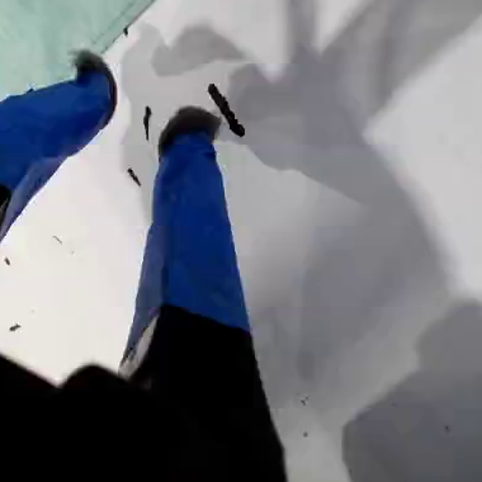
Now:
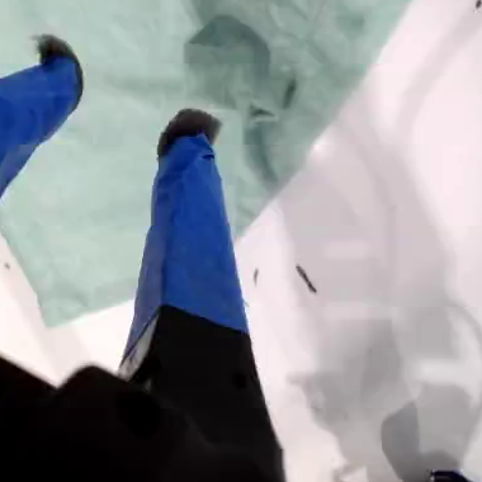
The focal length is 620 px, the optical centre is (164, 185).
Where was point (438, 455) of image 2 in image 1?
out of view
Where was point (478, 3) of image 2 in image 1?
out of view
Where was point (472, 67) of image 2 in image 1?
out of view
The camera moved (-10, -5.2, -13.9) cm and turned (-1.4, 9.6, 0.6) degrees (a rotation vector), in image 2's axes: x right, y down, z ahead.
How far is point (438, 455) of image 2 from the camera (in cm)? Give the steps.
Same point in image 1: out of view, so can't triangulate
Depth ≈ 31.0 cm
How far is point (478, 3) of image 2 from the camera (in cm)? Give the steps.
Same point in image 1: out of view, so can't triangulate
Depth ≈ 24.1 cm
